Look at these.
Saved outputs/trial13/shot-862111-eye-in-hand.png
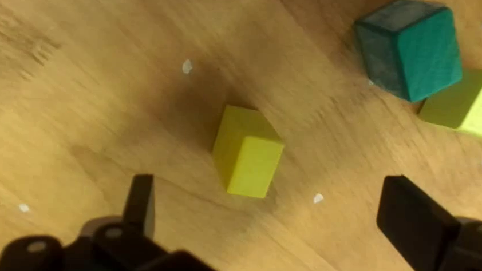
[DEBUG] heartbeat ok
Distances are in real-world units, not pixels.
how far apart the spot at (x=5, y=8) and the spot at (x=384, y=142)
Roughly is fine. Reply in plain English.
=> I get 8 inches.
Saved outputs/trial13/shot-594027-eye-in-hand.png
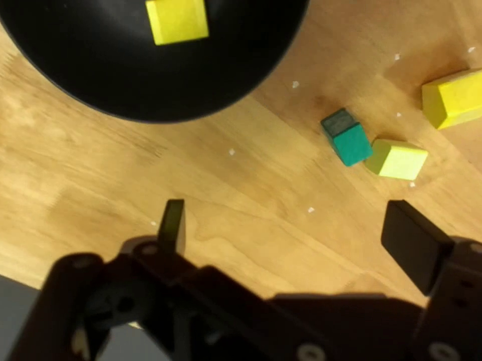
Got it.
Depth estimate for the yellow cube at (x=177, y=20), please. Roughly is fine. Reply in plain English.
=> Looks like 9 inches.
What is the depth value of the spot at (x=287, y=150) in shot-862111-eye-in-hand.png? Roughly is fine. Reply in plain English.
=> Depth: 9 inches.
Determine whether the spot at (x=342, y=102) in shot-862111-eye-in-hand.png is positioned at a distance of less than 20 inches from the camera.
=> Yes.
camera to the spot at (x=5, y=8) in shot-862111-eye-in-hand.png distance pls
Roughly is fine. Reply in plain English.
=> Roughly 6 inches.
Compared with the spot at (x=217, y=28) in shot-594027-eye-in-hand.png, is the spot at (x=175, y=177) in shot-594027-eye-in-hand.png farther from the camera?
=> Yes.
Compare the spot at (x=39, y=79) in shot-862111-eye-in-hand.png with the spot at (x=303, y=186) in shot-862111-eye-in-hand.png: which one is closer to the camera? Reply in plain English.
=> Going with the spot at (x=39, y=79) in shot-862111-eye-in-hand.png.
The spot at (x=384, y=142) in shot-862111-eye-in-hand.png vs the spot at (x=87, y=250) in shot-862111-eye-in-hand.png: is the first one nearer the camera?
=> No.
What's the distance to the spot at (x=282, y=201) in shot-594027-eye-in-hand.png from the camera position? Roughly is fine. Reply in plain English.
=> The camera is 14 inches from the spot at (x=282, y=201) in shot-594027-eye-in-hand.png.
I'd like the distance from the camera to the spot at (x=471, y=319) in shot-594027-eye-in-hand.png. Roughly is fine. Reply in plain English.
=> I'd estimate 3 inches.
